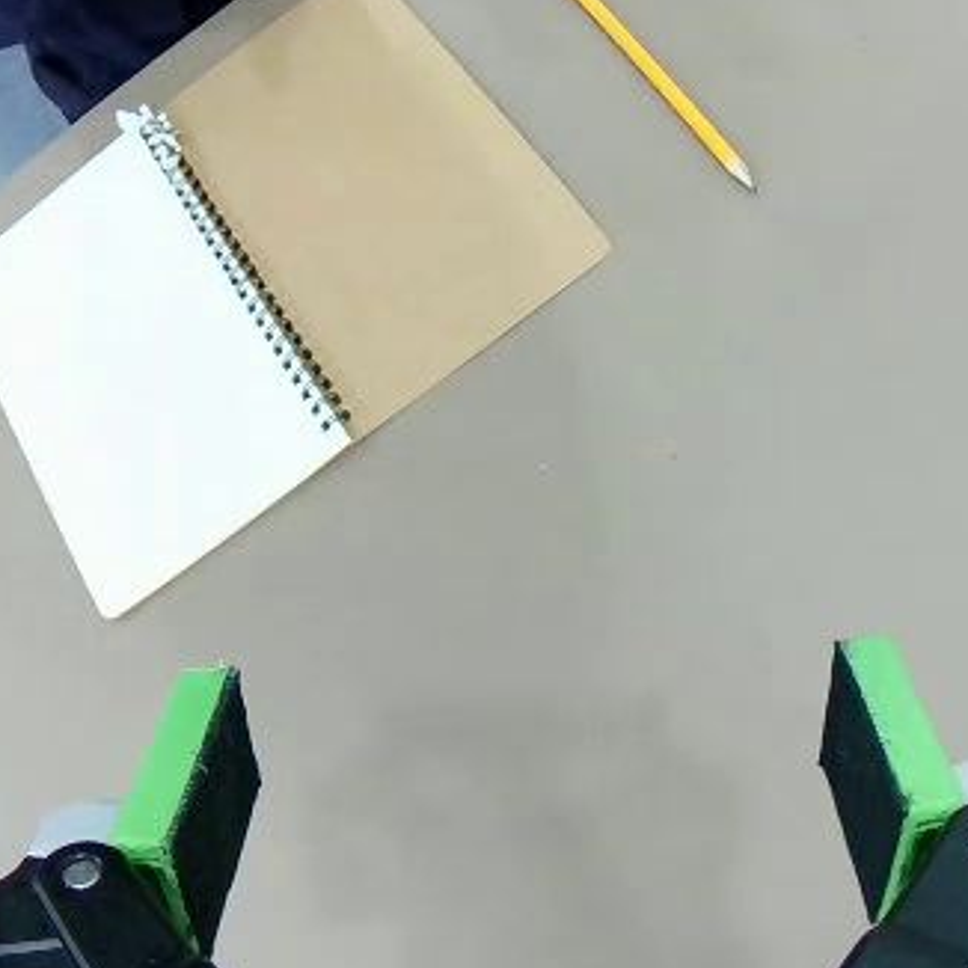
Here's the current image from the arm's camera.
<question>Tell me if the notebook located at column 298, row 244 would slide into a 60 centimeters opening without touching the sides. Format: JSON</question>
<answer>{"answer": true}</answer>
<question>What is the direct line distance between the paper located at column 158, row 420 and the notebook located at column 298, row 244 in centimetres? Format: JSON</question>
<answer>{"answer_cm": 10.3}</answer>
<question>From where this photo was taken, how far away is the notebook located at column 298, row 244 in centimetres? Format: JSON</question>
<answer>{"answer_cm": 49.1}</answer>
